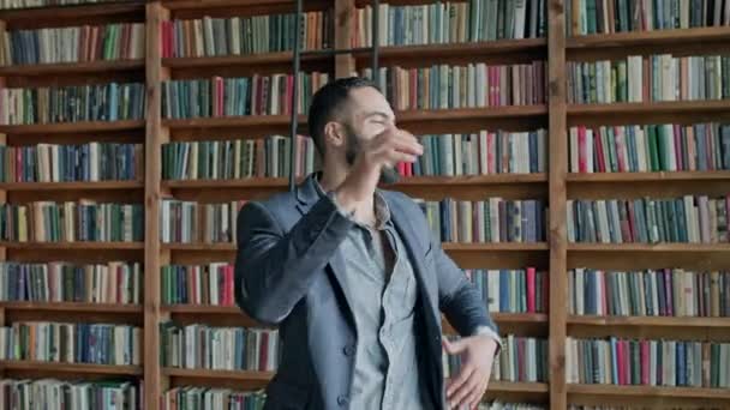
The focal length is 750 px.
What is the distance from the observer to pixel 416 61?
10.9ft

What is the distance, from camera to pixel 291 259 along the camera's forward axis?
1.05 m

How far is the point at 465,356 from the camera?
3.91ft

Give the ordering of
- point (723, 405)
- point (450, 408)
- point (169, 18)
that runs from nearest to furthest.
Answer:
point (450, 408) < point (723, 405) < point (169, 18)

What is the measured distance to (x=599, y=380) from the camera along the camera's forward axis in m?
2.95

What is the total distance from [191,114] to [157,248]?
62 cm

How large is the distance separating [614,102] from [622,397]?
1.20 m

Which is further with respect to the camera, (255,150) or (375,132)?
(255,150)

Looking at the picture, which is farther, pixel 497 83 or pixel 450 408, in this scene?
pixel 497 83

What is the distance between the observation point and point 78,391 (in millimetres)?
3445

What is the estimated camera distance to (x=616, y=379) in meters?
2.93

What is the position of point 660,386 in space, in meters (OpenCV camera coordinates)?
(1.14, 0.70, 2.89)

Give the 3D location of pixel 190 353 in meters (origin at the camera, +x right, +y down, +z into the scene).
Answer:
(-0.78, 0.66, 3.35)

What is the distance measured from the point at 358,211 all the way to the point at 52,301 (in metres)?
2.79

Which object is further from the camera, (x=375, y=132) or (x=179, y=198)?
(x=179, y=198)

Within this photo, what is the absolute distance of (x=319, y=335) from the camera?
1124 millimetres

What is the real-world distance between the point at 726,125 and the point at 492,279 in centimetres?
107

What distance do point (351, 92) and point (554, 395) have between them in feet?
6.91

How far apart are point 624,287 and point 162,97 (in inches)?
84.6

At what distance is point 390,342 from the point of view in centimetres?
117

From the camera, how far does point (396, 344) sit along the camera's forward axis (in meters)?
1.18

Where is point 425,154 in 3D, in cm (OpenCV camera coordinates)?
(25, -21, 311)

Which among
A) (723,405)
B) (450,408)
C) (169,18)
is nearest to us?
(450,408)
